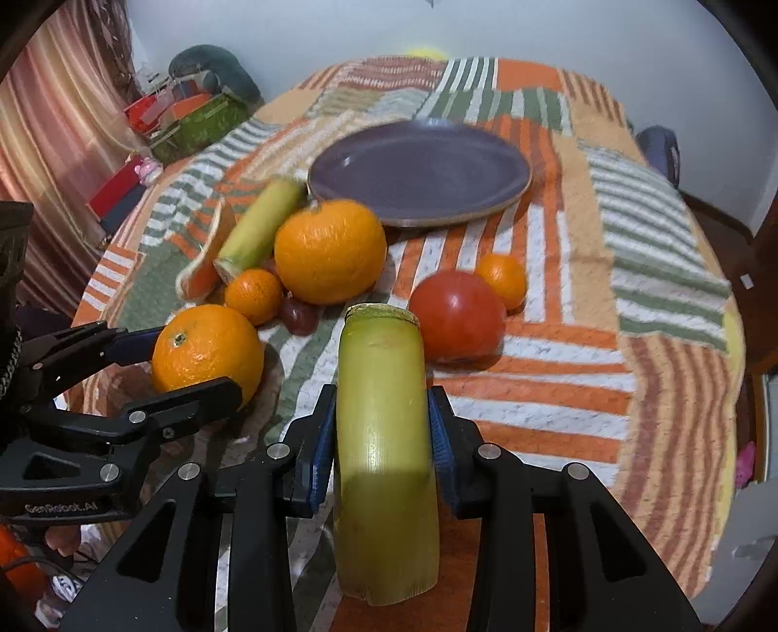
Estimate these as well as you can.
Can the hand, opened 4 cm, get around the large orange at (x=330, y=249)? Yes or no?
No.
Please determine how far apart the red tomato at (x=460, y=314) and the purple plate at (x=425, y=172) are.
My estimate is 16.9 cm.
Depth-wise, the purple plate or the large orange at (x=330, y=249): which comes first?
I'd say the large orange.
